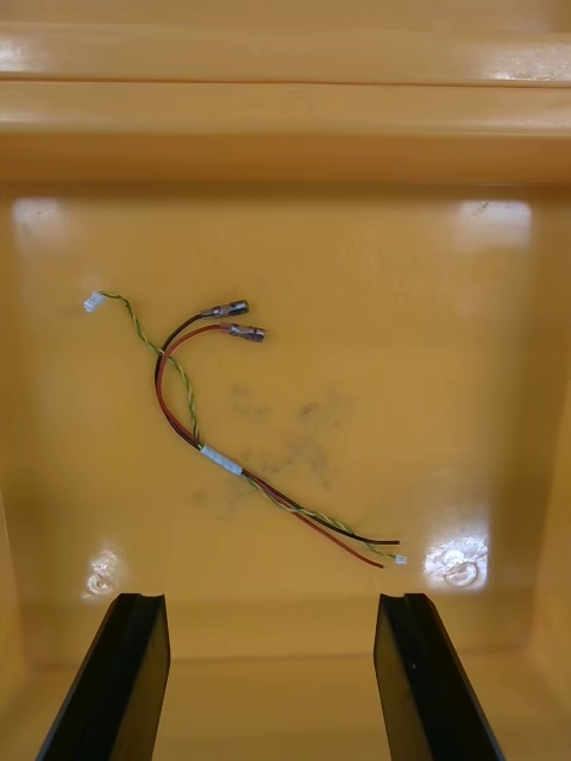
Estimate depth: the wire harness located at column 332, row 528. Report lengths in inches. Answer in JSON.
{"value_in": 10.1}
